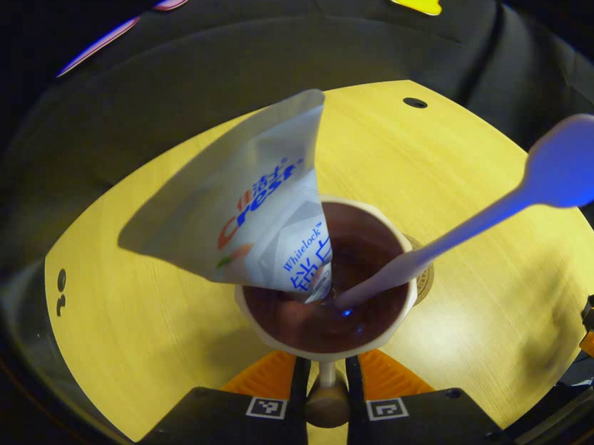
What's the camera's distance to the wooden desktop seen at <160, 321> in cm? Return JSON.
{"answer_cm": 21.7}
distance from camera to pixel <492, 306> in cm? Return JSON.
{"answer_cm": 17.2}
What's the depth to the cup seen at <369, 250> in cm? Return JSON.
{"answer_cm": 12.0}
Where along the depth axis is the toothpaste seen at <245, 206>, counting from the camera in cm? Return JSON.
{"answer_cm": 5.0}
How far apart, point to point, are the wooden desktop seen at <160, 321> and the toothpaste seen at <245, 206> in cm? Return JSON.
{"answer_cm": 26.7}
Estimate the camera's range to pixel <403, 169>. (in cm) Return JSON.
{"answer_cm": 28.6}
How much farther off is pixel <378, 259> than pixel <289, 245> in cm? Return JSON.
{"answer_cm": 4.9}
